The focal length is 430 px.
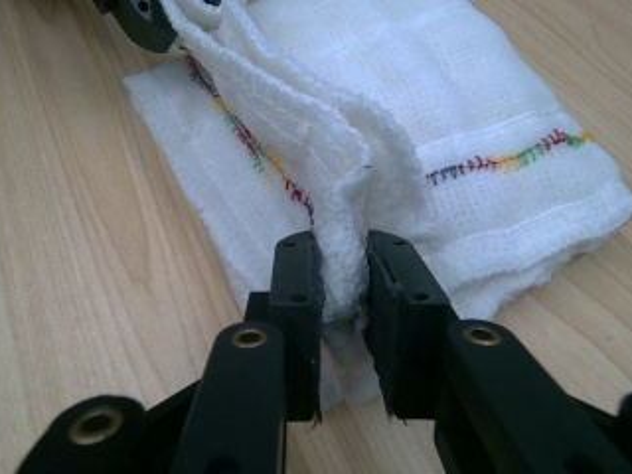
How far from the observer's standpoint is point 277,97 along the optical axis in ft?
0.33

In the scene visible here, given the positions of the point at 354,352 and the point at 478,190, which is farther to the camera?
the point at 478,190

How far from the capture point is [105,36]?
185mm

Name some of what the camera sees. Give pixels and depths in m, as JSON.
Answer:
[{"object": "cloth", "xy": [490, 109], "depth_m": 0.136}]

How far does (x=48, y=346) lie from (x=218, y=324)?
48mm

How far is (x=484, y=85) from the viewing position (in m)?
0.14

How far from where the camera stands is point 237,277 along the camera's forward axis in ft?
0.40

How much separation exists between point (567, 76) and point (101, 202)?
199mm

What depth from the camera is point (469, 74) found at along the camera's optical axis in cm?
13.9

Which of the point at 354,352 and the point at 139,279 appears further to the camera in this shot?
the point at 139,279

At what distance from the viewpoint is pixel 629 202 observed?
132 millimetres

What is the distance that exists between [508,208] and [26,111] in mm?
175

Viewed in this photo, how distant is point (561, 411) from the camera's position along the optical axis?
53 mm

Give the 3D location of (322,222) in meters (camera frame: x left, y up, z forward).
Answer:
(-0.001, 0.003, 0.094)

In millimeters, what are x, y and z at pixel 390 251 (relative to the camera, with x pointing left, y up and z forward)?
(-15, -3, 88)

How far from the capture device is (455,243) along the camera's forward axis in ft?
0.40

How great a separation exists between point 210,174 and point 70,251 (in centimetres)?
5.1

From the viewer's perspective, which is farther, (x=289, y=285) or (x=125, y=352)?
(x=125, y=352)
